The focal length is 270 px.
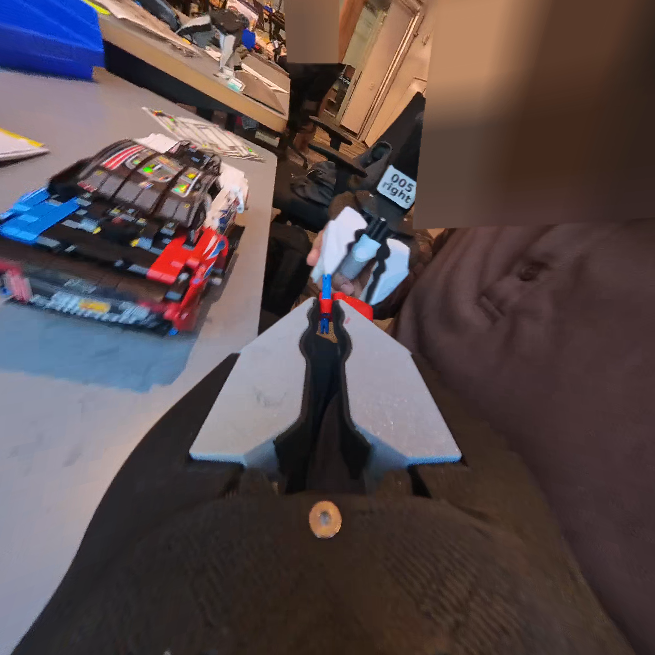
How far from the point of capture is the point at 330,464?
0.266m

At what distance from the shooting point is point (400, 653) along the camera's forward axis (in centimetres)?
3.7

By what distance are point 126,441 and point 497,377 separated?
0.249m

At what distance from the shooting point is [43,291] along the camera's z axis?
6.50 inches

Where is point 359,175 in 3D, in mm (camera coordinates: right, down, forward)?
(121, -570, 1034)

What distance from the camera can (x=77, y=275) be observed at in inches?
6.04

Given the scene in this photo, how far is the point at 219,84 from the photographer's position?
62.0 centimetres

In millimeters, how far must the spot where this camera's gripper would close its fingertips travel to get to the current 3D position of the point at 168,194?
161

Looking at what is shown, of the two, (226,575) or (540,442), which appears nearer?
(226,575)

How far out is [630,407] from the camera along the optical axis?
14.0 cm

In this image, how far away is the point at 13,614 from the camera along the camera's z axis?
0.112m

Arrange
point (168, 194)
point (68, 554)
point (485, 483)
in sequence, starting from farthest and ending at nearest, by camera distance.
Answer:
point (168, 194)
point (68, 554)
point (485, 483)

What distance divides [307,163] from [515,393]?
11.703ft

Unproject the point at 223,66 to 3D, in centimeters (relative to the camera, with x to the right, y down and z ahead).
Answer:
(-27.1, -68.0, 71.4)

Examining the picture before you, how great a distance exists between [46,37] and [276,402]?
72.4 cm

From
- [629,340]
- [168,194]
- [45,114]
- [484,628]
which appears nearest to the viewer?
[484,628]

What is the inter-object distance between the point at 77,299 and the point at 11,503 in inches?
4.26

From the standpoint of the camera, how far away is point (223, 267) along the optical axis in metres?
0.268

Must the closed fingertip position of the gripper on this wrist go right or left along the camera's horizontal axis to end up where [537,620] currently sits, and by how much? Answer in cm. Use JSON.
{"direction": "right", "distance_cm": 3.0}

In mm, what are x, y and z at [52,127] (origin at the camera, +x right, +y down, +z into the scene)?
(-360, -262, 360)

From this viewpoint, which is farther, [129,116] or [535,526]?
[129,116]

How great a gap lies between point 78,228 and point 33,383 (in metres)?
0.099

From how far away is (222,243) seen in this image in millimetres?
247

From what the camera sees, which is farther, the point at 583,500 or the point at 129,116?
the point at 129,116

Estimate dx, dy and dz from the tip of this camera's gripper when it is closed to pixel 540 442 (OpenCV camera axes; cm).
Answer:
(12.4, 8.2, 0.8)

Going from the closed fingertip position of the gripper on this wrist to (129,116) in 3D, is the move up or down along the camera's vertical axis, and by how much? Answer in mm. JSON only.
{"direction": "up", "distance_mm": 359}

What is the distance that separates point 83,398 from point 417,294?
31.0 centimetres
